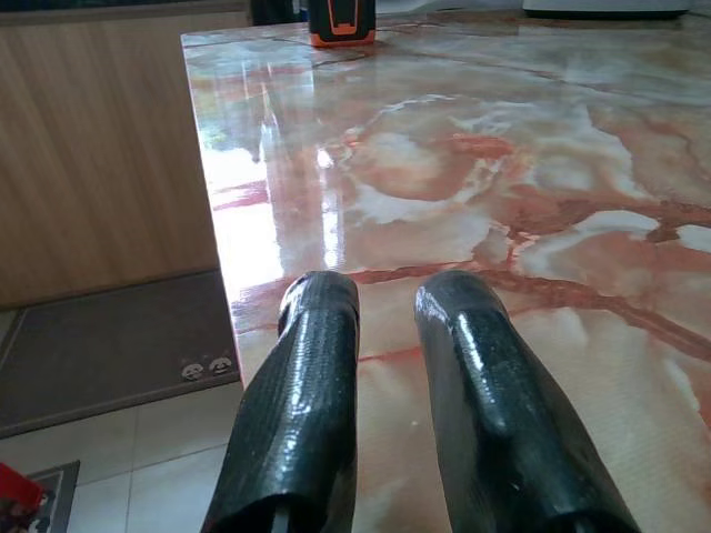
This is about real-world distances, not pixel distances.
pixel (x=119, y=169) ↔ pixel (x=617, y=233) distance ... 111.8 centimeters.
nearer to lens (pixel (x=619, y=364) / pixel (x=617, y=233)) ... Pixel (x=619, y=364).
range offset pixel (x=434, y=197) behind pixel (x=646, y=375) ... 9.2 centimeters.
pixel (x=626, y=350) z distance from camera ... 13.6 centimeters.
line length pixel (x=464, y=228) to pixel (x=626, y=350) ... 8.1 centimeters.
